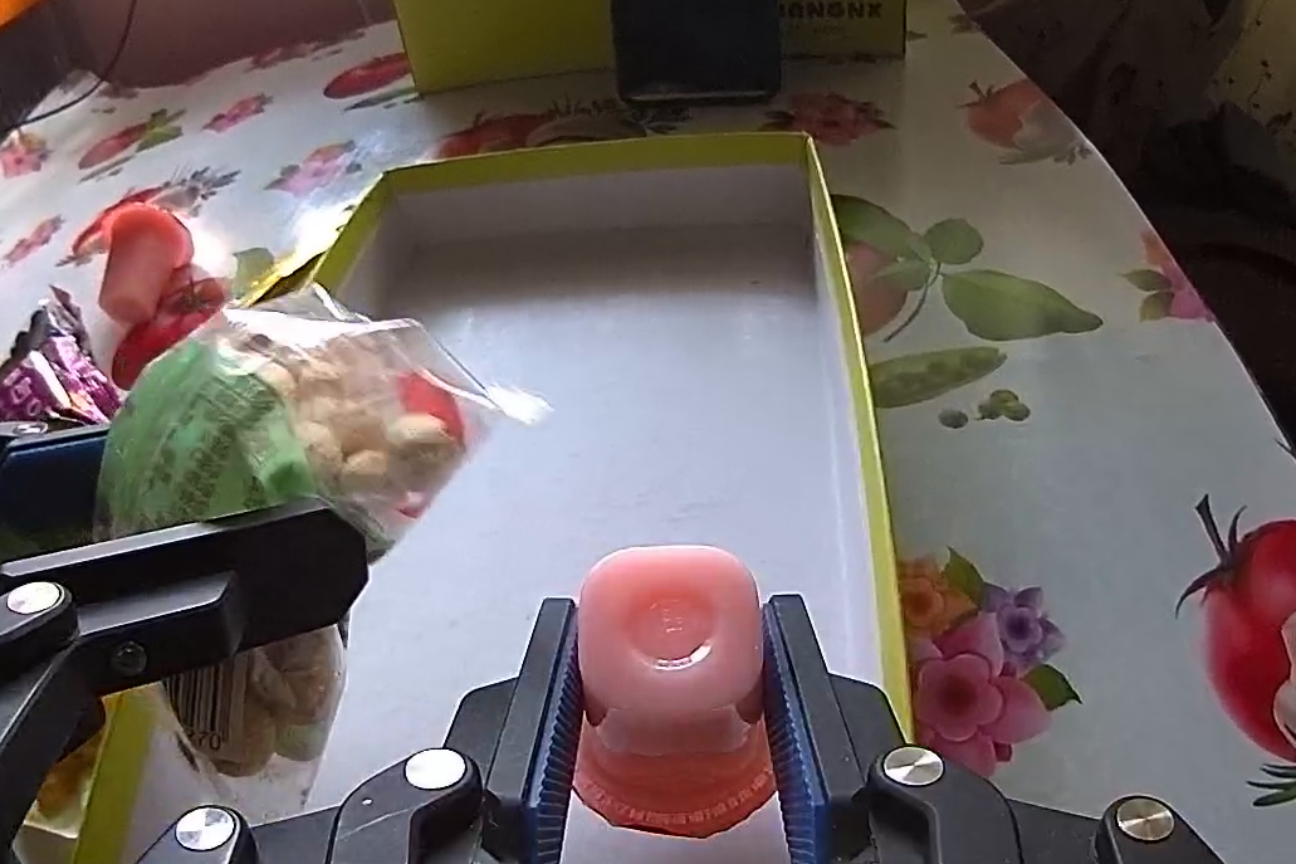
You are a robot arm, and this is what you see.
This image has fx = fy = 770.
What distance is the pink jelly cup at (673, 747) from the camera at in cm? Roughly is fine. Approximately 10 cm.
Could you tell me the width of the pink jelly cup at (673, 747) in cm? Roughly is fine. I'd estimate 2 cm.
